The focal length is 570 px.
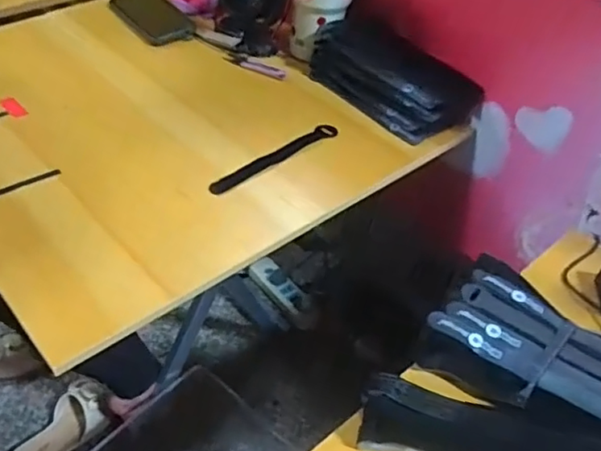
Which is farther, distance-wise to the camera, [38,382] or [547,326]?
[38,382]

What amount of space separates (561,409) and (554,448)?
3.2 centimetres

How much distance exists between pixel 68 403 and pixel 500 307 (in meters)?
0.74

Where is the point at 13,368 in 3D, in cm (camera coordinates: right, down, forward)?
(-53.6, 26.6, 99.8)

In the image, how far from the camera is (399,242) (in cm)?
116.4

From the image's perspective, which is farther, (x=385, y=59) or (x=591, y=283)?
(x=385, y=59)

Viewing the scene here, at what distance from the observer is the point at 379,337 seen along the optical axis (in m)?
1.19

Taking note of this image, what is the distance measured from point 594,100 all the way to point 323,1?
38.2cm

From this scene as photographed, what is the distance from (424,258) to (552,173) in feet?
1.29

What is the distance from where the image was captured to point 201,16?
3.336 ft

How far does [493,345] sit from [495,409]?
57 millimetres

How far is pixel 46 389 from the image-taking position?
1000mm

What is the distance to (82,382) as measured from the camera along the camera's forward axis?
37.92 inches

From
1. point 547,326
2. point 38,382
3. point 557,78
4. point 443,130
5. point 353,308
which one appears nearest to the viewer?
point 547,326

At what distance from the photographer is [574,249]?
704 millimetres

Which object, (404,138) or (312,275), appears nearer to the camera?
(404,138)

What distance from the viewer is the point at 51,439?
898mm

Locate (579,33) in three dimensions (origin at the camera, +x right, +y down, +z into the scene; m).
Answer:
(0.313, -0.216, 0.713)

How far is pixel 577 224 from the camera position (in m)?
0.77

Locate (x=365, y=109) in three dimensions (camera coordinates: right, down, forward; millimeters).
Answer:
(86, -159, 824)

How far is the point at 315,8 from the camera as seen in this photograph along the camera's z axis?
2.831 feet

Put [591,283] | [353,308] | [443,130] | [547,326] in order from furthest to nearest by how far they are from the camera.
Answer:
[353,308] > [443,130] > [591,283] > [547,326]

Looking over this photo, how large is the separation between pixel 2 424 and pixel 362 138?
2.569ft
